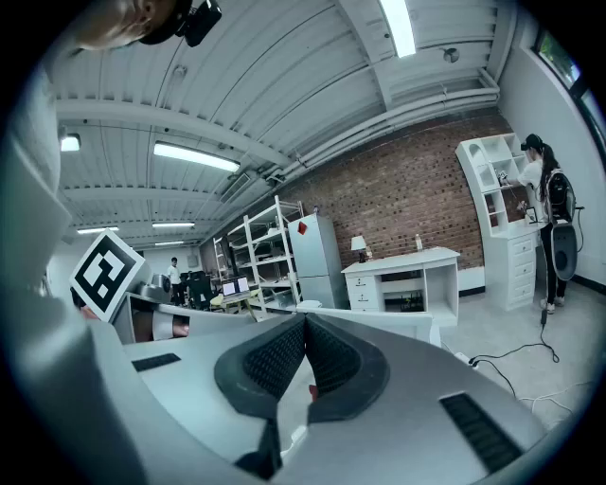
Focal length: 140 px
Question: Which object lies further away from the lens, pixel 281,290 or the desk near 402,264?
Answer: pixel 281,290

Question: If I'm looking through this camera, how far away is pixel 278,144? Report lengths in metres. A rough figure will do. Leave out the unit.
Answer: 2.1

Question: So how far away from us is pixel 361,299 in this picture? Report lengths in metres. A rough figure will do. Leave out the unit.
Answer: 1.5

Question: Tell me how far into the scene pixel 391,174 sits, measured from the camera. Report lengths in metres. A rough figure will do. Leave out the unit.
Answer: 1.8

